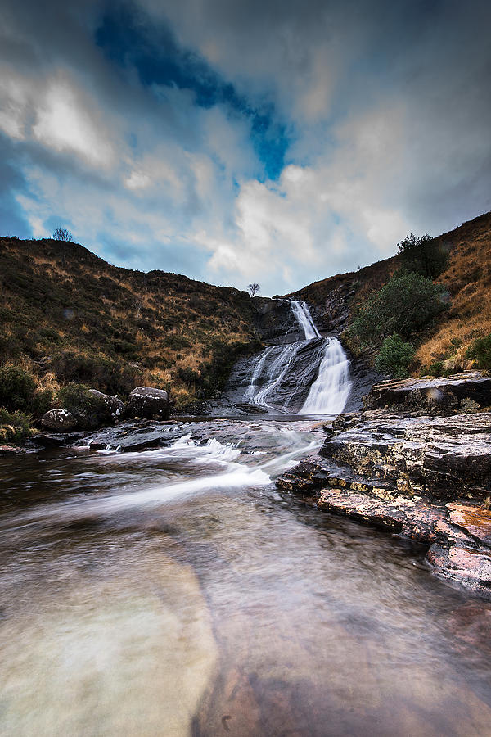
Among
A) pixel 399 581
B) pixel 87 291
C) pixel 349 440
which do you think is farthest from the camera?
pixel 87 291

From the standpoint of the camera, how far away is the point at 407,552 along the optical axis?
2771 millimetres

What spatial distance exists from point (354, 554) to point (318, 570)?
0.51 meters

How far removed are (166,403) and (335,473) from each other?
10.9 m

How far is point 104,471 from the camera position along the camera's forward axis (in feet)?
21.1

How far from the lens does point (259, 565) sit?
2.60 m

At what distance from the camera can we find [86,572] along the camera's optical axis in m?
2.44

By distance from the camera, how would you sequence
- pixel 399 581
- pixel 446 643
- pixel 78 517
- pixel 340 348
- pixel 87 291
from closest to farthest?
pixel 446 643 → pixel 399 581 → pixel 78 517 → pixel 340 348 → pixel 87 291

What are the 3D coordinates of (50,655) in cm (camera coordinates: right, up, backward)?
(-111, -164, -155)

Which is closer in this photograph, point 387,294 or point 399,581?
point 399,581

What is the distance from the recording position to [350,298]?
1463 inches

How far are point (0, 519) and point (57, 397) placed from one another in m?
8.58

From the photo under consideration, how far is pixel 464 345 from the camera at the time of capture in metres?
8.51

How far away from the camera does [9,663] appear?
1.50 meters

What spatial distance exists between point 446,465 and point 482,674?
244 centimetres

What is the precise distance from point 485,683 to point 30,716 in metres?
2.25

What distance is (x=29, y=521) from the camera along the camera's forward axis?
3.75 m

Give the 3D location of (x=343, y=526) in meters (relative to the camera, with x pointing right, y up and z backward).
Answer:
(1.20, -1.94, -3.34)

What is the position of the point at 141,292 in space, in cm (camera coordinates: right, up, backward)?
(-1418, 1029, -3697)

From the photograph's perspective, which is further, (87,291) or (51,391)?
(87,291)

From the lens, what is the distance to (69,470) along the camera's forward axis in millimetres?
6410

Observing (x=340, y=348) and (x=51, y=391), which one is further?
(x=340, y=348)

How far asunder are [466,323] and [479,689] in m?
13.7
